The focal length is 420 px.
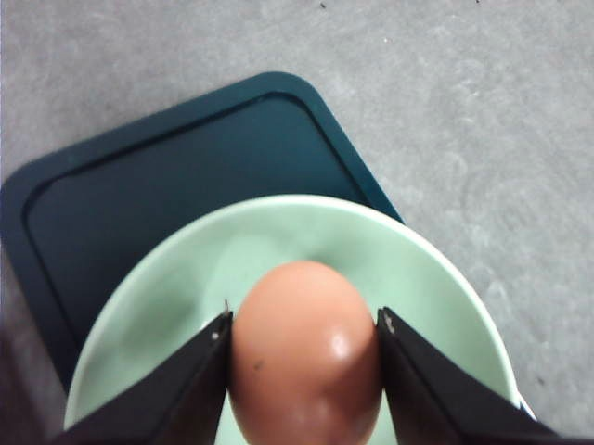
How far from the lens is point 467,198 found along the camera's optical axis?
233 mm

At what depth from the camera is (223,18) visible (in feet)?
0.817

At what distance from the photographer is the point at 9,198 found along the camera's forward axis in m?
0.187

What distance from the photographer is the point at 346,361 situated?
0.098 m

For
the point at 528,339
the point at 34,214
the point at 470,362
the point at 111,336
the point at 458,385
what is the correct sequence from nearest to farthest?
the point at 458,385, the point at 111,336, the point at 470,362, the point at 34,214, the point at 528,339

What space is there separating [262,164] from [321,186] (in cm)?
3.3

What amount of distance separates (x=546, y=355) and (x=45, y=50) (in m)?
0.301

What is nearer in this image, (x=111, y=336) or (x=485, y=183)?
(x=111, y=336)

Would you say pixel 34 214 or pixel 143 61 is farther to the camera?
pixel 143 61

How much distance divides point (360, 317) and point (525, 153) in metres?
0.194

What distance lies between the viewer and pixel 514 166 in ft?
0.806

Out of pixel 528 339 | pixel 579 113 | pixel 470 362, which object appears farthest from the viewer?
pixel 579 113

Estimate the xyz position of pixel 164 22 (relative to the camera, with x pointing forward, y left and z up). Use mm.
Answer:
(241, 82, 114)

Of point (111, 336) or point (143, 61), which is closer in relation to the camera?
point (111, 336)

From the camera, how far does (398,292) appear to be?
0.170 meters

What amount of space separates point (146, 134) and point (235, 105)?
4.7 cm

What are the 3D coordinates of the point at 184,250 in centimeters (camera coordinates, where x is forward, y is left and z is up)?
(14.5, 4.3, -1.0)

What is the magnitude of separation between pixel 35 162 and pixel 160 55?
8.7 centimetres

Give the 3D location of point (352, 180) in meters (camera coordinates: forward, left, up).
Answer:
(0.222, -0.023, 0.022)

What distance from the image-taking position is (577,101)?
10.64 inches

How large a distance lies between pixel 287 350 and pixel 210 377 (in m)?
0.019

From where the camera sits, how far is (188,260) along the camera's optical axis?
0.149m

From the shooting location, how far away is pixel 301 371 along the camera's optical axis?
3.74 inches
